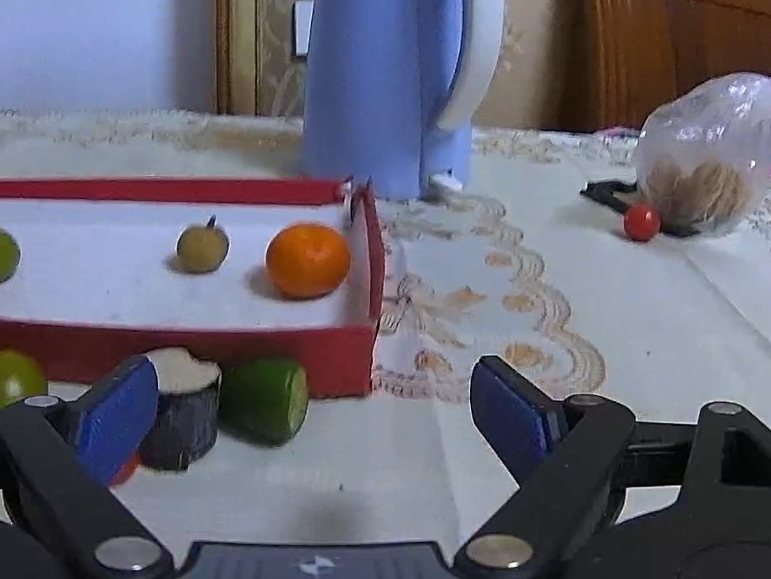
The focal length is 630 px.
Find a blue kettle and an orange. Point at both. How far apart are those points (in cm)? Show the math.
Blue kettle: at (408, 1), depth ≈ 46.3 cm
Orange: at (305, 256), depth ≈ 33.2 cm
Difference in the image plane ≈ 20.1 cm
Depth difference = 46.3 - 33.2 = 13.1 cm
Distance = √(difference in the image plane² + depth difference²) = √(20.1² + 13.1²) = 24.0 cm
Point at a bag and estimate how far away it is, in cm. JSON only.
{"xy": [704, 150], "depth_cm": 39.3}
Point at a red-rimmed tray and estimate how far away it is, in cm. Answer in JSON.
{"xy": [94, 295], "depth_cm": 34.0}
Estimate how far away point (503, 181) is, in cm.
55.7
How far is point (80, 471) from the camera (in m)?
0.07
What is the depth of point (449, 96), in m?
0.46
